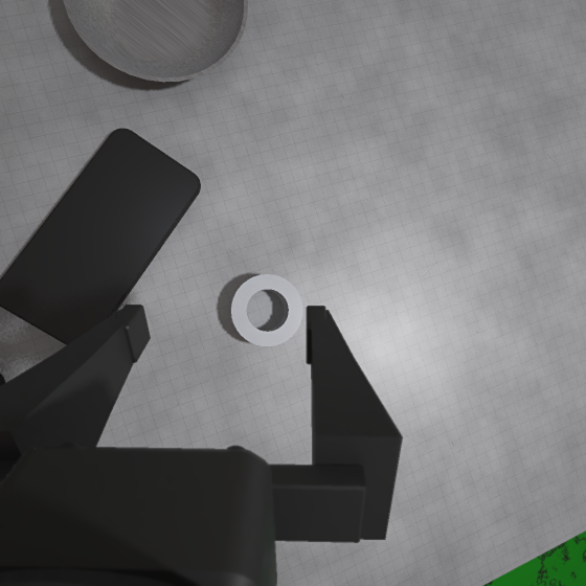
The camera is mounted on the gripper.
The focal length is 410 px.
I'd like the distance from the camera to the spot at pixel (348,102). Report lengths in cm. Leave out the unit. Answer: 35
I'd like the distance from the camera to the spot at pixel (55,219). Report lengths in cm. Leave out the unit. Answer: 29
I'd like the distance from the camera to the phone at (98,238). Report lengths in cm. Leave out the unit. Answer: 30
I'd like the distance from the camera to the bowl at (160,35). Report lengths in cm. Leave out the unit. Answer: 32
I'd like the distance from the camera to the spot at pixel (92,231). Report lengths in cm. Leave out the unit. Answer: 30
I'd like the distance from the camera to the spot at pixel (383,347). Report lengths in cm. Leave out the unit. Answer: 34
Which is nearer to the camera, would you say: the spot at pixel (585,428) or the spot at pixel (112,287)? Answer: spot at pixel (112,287)
